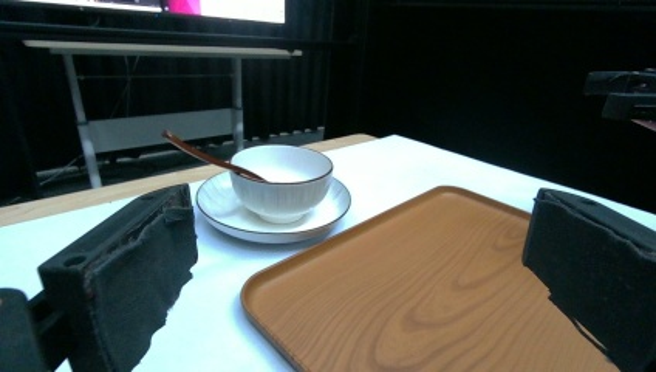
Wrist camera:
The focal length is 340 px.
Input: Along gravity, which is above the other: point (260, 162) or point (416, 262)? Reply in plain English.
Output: The one that's higher is point (260, 162).
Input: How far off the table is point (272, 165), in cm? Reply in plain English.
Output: Measured up from the table, point (272, 165) is at 5.4 centimetres.
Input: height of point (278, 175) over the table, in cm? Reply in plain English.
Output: Relative to the table, the height of point (278, 175) is 4.2 centimetres.
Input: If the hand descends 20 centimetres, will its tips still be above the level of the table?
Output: no
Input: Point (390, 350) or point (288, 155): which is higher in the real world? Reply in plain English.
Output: Of point (390, 350) and point (288, 155), point (288, 155) is higher.
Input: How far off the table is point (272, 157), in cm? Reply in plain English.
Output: Point (272, 157) is 6.2 centimetres above the table.
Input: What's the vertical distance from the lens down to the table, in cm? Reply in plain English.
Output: The lens's height over the table is 20.1 centimetres.
